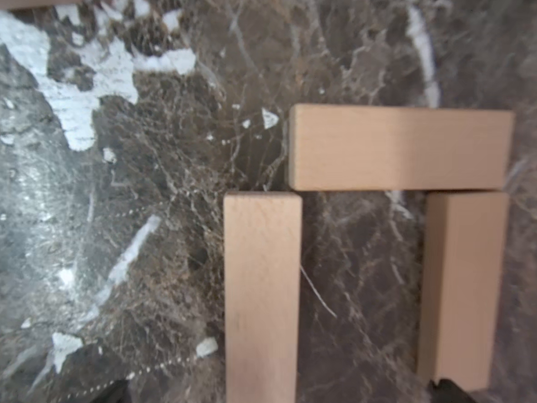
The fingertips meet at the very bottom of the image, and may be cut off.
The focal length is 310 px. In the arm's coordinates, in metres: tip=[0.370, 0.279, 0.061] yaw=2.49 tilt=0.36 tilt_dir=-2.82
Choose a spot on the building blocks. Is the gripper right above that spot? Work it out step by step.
Building blocks: at (400, 149)
Going straight down, the gripper lands at: (266, 343)
Gap right in the image ≈ 0.051 m
Gap up in the image ≈ 0.073 m
Image right, in the arm's axes = (cos(yaw), sin(yaw)) = (cos(2.49), sin(2.49)) = (-0.795, 0.606)
Image up, in the arm's axes = (-sin(yaw), cos(yaw)) = (-0.606, -0.795)
Move = gap right × image right + gap up × image up = 0.051 × (-0.795, 0.606) + 0.073 × (-0.606, -0.795) = (-0.085, -0.027) m
Goal = tip + move = (0.370, 0.279) + (-0.085, -0.027) = (0.285, 0.252) m
Length of the move = √((-0.085)² + (-0.027)²) = 0.089 m
Lined up (within 0.02 m)? 0.089 ≥ 0.02, so no
